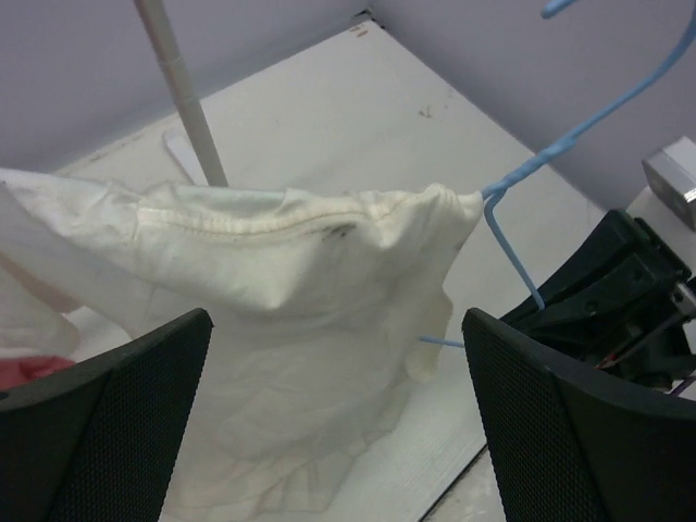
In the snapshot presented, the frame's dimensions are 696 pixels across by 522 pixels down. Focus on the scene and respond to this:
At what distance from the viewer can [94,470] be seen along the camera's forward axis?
0.280ft

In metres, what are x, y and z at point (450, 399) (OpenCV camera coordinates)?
(0.127, 0.180, 0.561)

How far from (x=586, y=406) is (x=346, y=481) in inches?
19.32

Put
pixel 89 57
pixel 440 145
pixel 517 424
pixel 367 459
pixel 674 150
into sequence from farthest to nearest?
pixel 440 145 > pixel 89 57 > pixel 367 459 > pixel 674 150 > pixel 517 424

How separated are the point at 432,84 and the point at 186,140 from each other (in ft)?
1.545

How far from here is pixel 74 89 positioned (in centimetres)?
60.1

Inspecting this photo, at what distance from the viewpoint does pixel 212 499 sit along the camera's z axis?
47.6cm

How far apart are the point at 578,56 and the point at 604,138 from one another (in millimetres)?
142

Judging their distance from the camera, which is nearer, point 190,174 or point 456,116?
point 190,174

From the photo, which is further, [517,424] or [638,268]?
[638,268]

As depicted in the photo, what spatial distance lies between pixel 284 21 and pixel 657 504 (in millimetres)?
879

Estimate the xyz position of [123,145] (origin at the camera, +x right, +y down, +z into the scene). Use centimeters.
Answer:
(-37.2, -19.1, 67.4)

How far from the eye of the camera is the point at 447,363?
0.583 meters

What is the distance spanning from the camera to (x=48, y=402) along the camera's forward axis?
0.073 metres

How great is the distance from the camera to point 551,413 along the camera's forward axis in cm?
8.8

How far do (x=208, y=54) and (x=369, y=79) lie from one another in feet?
0.956

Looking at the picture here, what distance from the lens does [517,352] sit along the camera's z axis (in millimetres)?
104

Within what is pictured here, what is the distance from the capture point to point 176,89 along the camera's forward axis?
0.389 metres

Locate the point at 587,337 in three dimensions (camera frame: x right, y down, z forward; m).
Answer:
(0.165, 0.052, 0.299)

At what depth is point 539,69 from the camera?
0.722 m

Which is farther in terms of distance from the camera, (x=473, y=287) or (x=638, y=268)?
(x=473, y=287)

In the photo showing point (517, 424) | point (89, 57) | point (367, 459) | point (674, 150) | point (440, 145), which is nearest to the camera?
point (517, 424)

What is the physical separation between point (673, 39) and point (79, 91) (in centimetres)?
83.0
